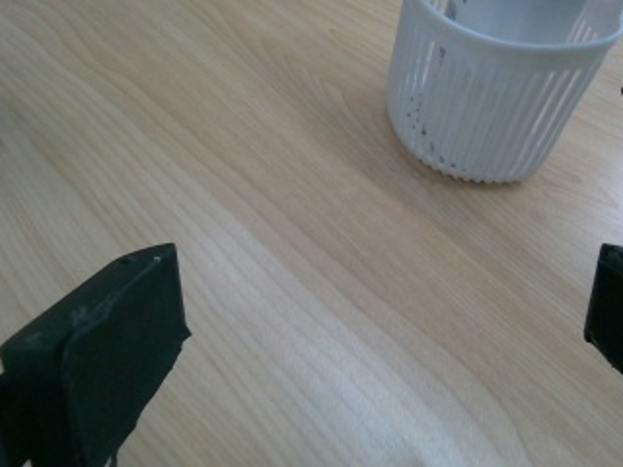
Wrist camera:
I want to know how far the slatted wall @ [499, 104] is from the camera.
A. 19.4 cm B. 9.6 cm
A
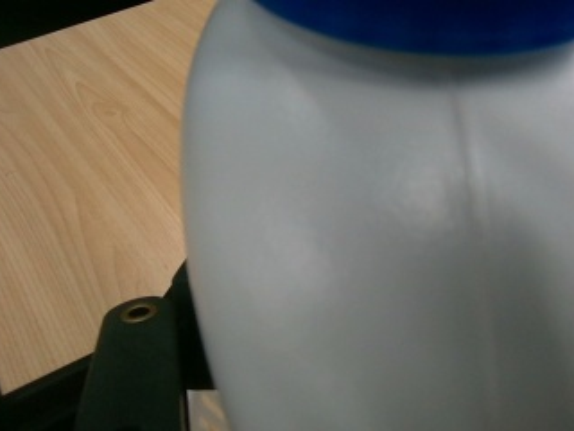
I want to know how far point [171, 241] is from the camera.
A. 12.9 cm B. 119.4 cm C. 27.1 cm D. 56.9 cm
C
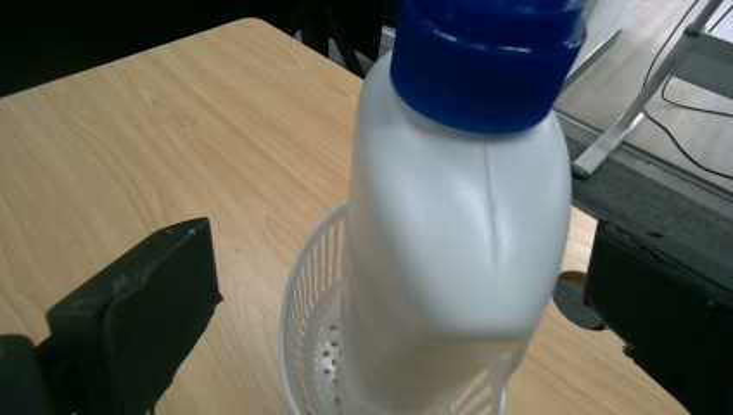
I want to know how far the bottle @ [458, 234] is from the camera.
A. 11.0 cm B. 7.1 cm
B
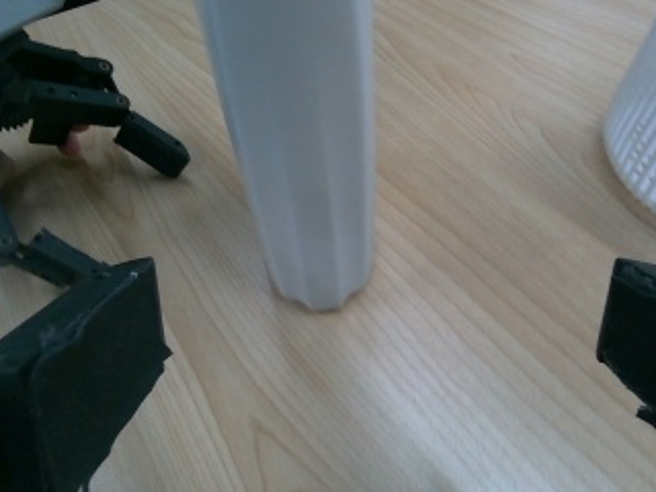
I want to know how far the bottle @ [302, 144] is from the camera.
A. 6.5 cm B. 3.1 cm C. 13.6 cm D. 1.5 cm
C
